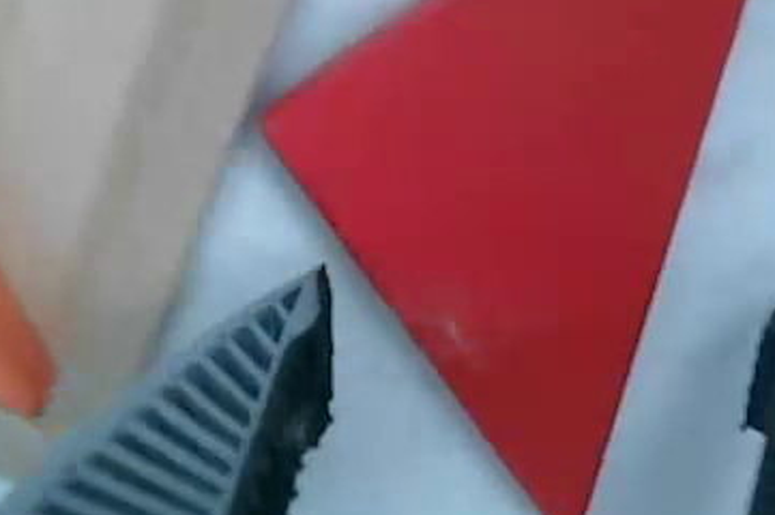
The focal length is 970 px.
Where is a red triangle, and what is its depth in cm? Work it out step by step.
Position in the image: (559, 134)
Opposite edges: (359, 40), (699, 147)
Apparent size = sqrt((699 - 359)^2 + (147 - 40)^2) = 356 px
Real size: about 4.1 cm
Depth = focal length * real size / apparent size = 970 * 4.1 / 356 = 11.2 cm
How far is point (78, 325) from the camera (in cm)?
12.5
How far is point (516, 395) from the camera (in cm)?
12.3
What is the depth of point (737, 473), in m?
0.130
